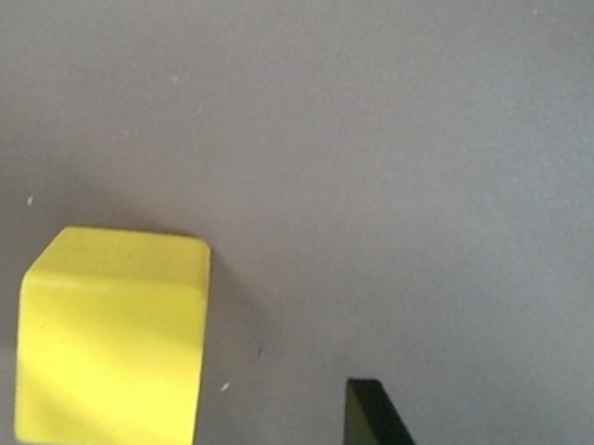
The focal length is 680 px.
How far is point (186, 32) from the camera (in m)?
0.213
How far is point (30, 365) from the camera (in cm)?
17.2
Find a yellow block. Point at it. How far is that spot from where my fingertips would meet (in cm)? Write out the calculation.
Where the fingertips would meet: pixel (152, 395), depth ≈ 16.4 cm
Yellow block: pixel (113, 312), depth ≈ 17.1 cm
Forward = object depth - fingertip depth = 17.1 - 16.4 = 0.7 cm
Right of the fingertips ≈ -1.0 cm
Down from the fingertips ≈ -1.8 cm
Total distance = √(forward² + right² + down²) = √(0.7² + (-1.0)² + (-1.8)²) = 2.2 cm
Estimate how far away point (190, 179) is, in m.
0.220
